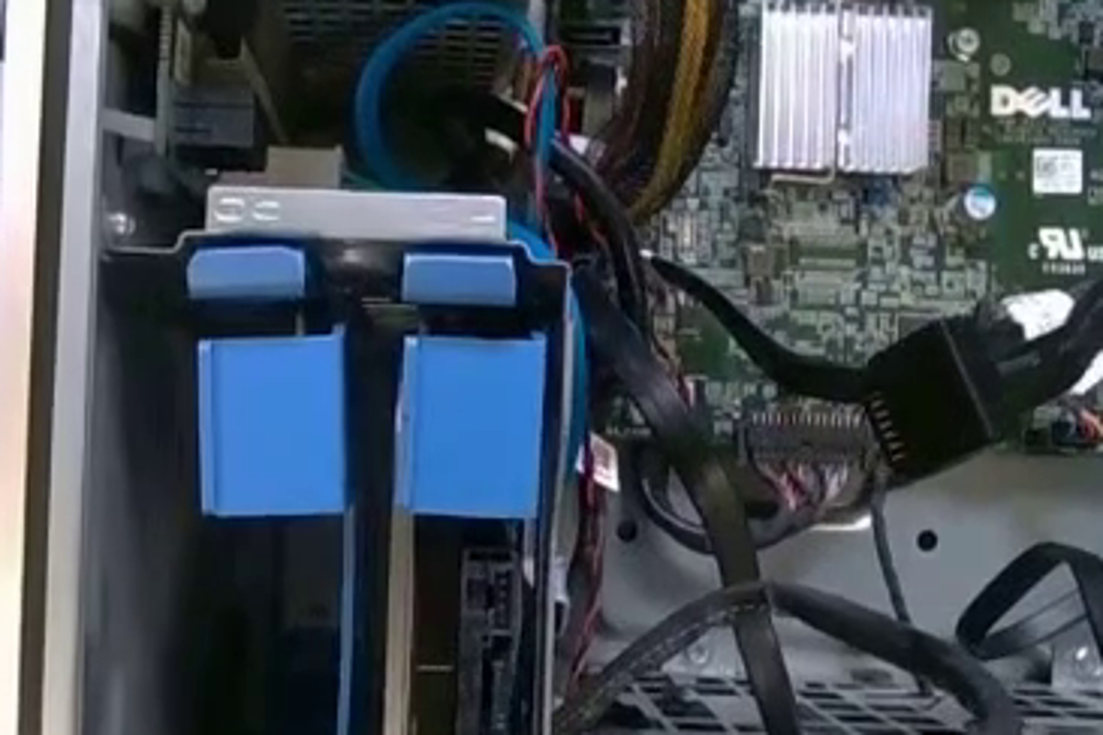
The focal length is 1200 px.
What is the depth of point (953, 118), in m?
0.31
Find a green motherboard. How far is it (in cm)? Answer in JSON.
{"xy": [1044, 7], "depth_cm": 30.8}
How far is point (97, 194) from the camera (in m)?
0.17
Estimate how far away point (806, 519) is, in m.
0.30
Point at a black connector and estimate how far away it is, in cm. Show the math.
Location: (935, 402)
Edge pixels: (914, 332), (958, 463)
Span in pixels = sqrt((958 - 914)^2 + (463 - 332)^2) = 138 px
Actual span ≈ 1.4 cm
Depth = focal length * actual span / span in pixels = 1200 * 1.4 / 138 = 12.2 cm
